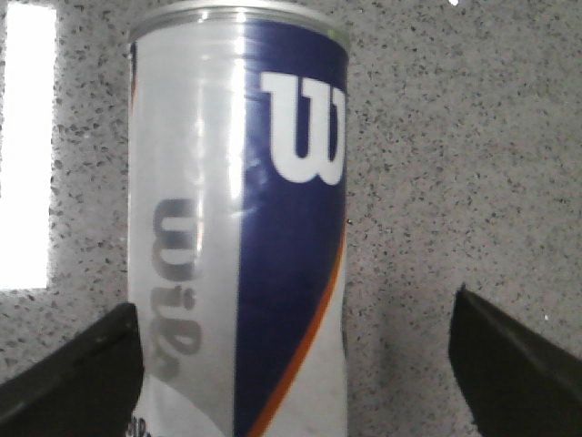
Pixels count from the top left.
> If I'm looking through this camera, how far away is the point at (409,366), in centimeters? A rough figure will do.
22 centimeters or so.
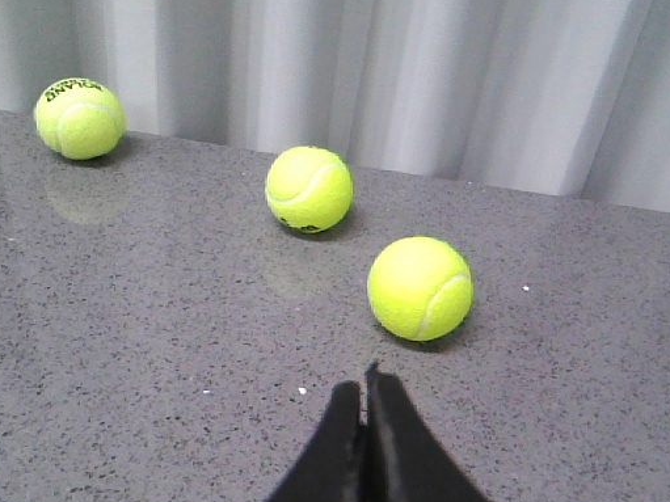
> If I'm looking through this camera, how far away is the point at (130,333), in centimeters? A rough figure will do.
39 centimeters or so.
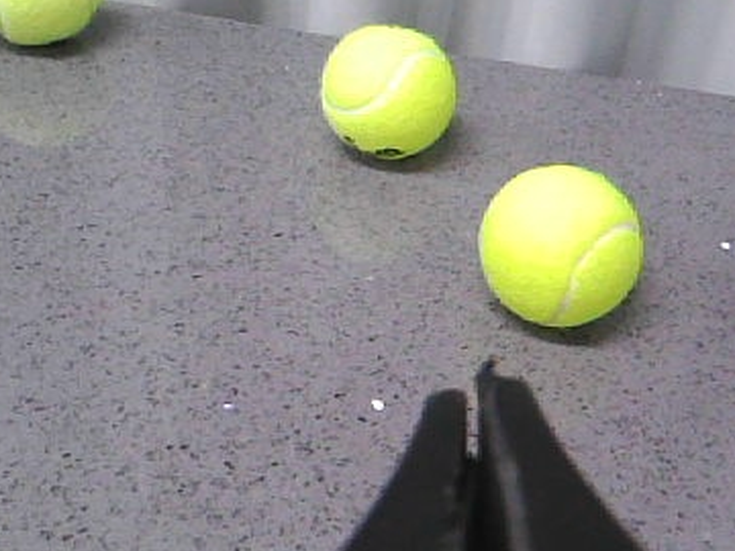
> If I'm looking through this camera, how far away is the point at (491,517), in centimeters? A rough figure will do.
9 centimeters or so.
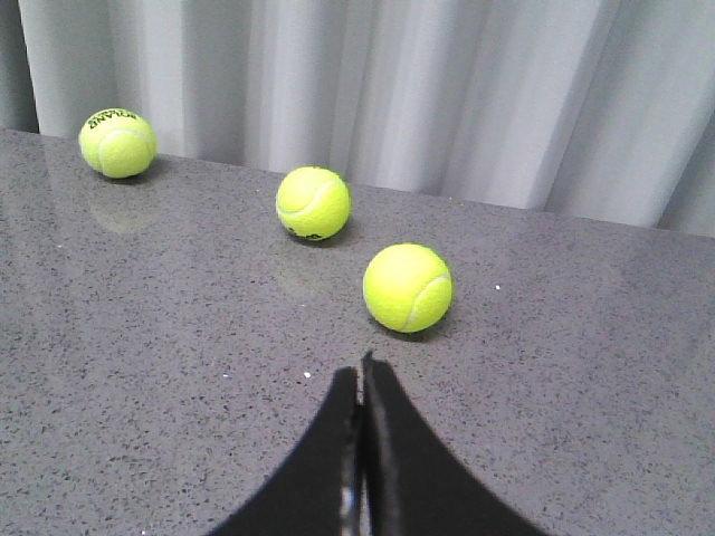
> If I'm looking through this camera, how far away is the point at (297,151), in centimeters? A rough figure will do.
62 centimeters or so.
